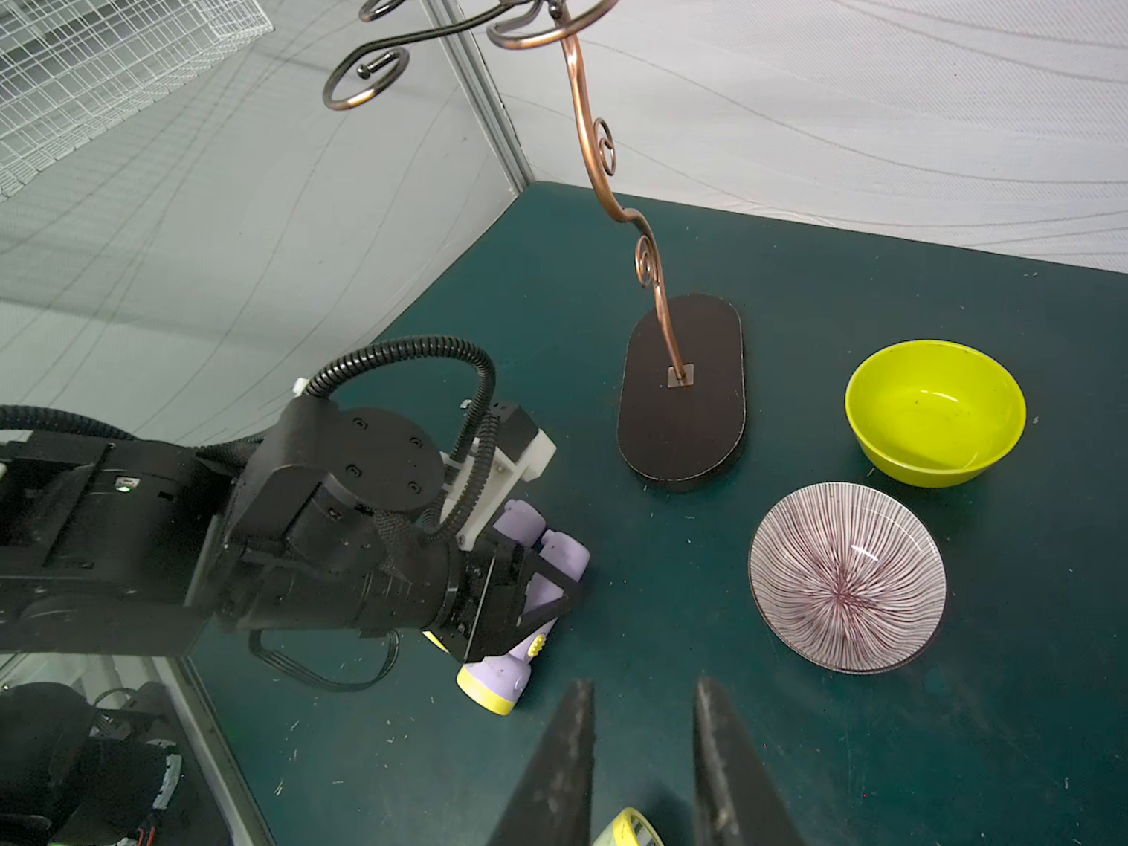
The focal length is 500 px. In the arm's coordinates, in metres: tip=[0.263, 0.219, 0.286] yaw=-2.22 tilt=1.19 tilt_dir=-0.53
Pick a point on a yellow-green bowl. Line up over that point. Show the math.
Yellow-green bowl: pixel (937, 412)
Where the gripper would land: (761, 826)
Offset right in the picture ≈ 0.180 m
Offset up in the picture ≈ 0.252 m
Picture right, in the arm's axes = (cos(yaw), sin(yaw)) = (cos(-2.22), sin(-2.22)) = (-0.605, -0.797)
Picture up, in the arm's axes = (-sin(yaw), cos(yaw)) = (0.797, -0.605)
Move = offset right × picture right + offset up × picture up = 0.180 × (-0.605, -0.797) + 0.252 × (0.797, -0.605) = (0.092, -0.296) m
New position = tip + move = (0.263, 0.219) + (0.092, -0.296) = (0.355, -0.077) m
Distance to move = √(0.092² + (-0.296)²) = 0.310 m
Lined up to begin with (within 0.02 m)? 0.310 ≥ 0.02, so no
